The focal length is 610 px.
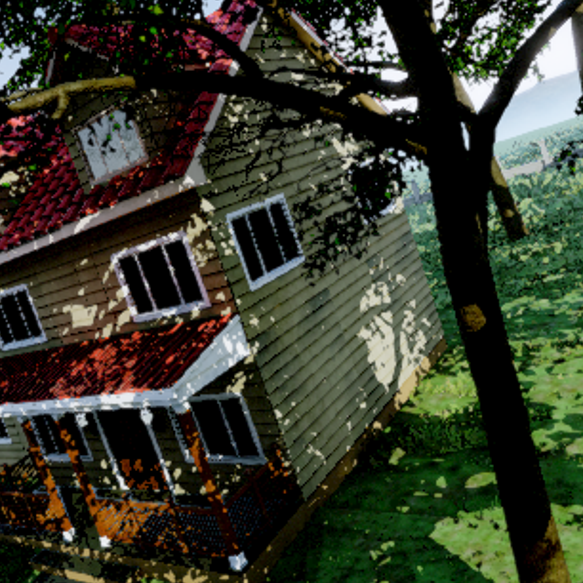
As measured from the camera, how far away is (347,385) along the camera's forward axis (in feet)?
41.7

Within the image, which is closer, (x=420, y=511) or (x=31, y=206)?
(x=420, y=511)

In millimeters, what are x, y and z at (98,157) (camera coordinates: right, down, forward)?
(-3579, -2462, 10699)

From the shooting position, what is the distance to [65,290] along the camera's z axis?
12.3m

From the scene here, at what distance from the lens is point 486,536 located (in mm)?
9290

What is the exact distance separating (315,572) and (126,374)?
4.19 m

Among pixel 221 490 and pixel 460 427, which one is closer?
pixel 221 490

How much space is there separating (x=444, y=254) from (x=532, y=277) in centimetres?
1685

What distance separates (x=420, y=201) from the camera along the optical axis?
173 ft

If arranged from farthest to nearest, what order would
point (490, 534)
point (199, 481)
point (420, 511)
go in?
point (199, 481)
point (420, 511)
point (490, 534)

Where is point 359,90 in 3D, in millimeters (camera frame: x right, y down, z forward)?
(681, -2203, 6870)

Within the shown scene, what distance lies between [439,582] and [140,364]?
17.5 ft

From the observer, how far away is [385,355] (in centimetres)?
1436

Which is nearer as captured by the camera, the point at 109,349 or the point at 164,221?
the point at 164,221

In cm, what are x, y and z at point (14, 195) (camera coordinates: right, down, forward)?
(-631, -218, 1293)

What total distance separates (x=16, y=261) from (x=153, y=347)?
4.78m

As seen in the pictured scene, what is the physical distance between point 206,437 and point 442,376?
260 inches

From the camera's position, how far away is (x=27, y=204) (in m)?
12.8

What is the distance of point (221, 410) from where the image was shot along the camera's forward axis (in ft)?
36.6

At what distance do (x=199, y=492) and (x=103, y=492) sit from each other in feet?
9.46

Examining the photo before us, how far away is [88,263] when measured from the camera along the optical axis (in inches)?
459

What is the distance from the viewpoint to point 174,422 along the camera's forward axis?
11.9m

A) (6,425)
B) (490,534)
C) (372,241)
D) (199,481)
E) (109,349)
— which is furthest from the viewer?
(6,425)
